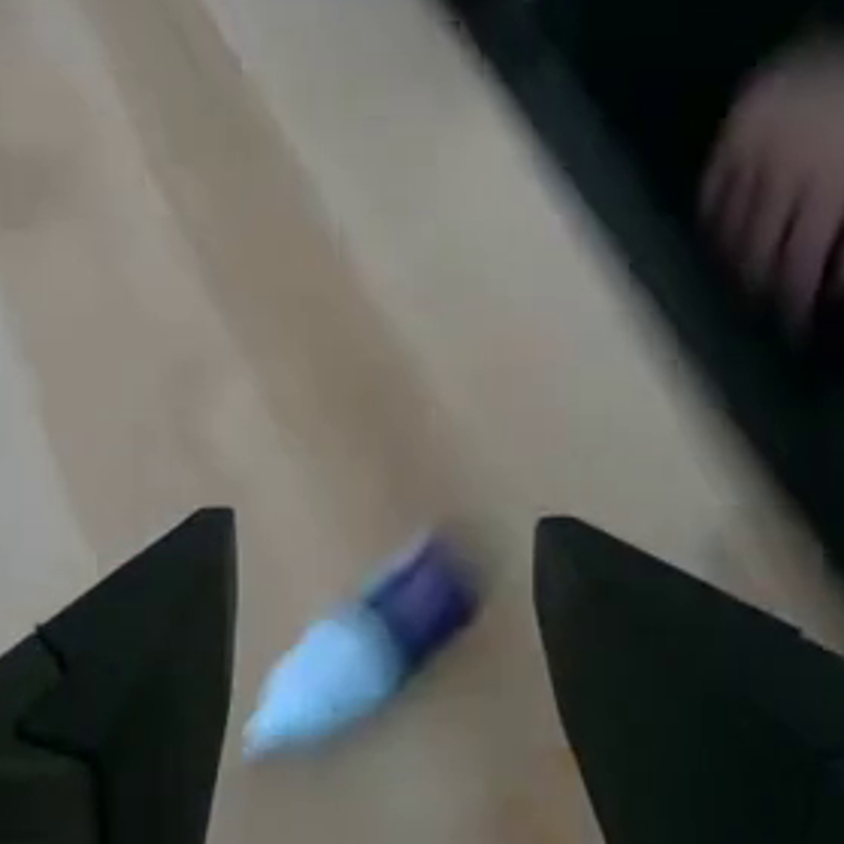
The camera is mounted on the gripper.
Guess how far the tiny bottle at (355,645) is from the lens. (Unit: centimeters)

About 16.7 centimeters from the camera.

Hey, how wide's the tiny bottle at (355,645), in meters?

I'd say 0.018 meters.

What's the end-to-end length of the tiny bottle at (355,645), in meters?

It's about 0.052 meters long.

